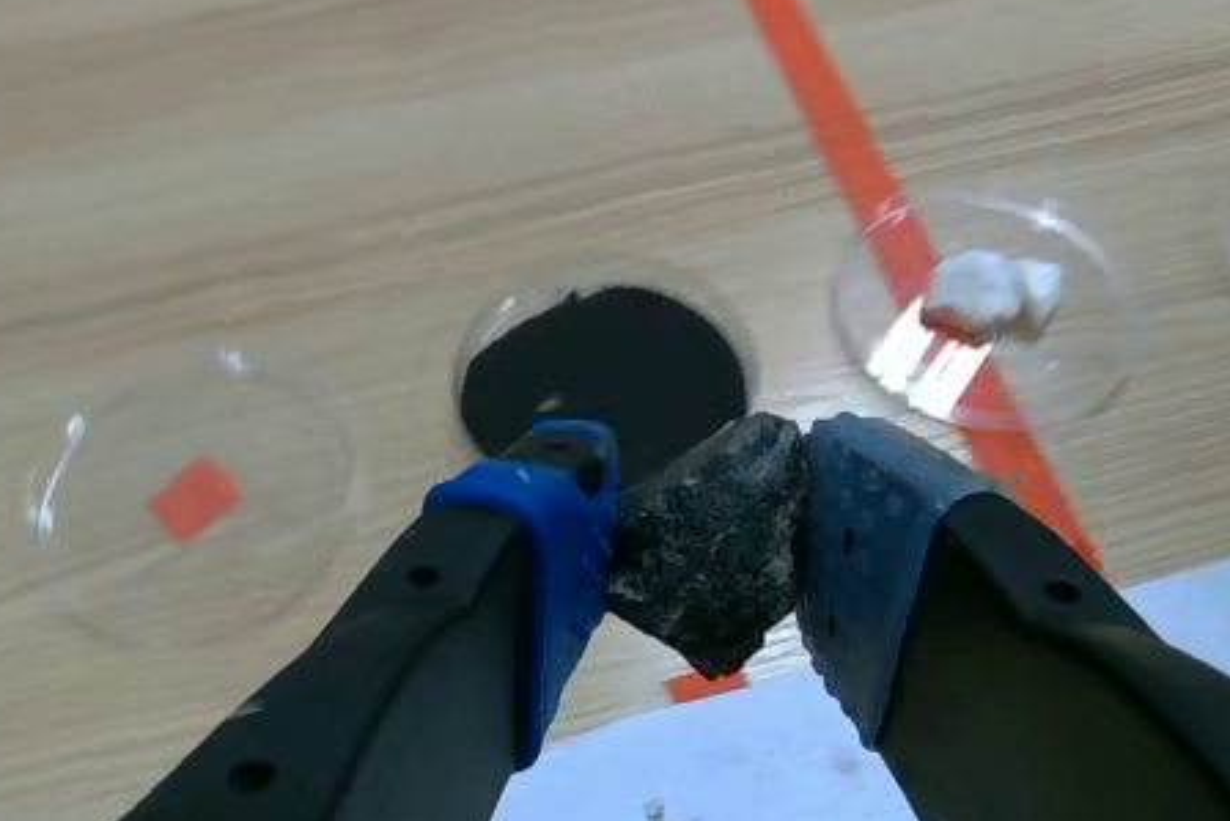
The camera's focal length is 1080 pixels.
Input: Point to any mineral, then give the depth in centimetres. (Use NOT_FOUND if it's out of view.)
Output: x=712, y=514, 14 cm
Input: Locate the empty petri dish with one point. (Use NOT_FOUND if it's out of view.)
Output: x=193, y=492
